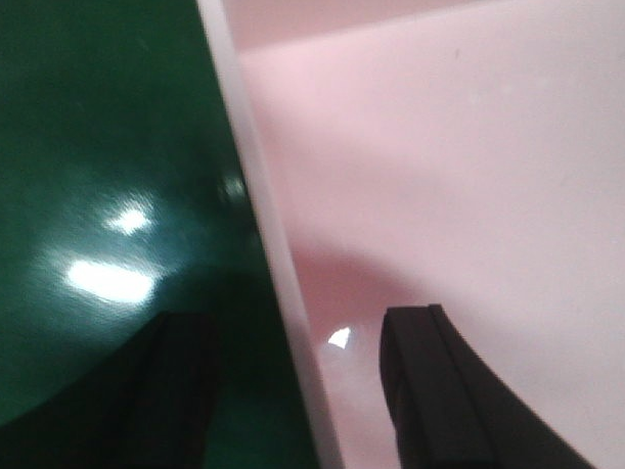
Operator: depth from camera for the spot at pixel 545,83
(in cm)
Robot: About 21.1 cm
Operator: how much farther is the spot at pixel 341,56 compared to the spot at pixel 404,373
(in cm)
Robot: About 10.7 cm
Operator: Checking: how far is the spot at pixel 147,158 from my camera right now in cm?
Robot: About 19.7 cm
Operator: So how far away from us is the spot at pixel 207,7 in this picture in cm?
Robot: About 17.5 cm
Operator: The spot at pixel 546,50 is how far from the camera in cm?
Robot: About 21.1 cm
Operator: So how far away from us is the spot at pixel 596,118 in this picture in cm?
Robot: About 21.3 cm
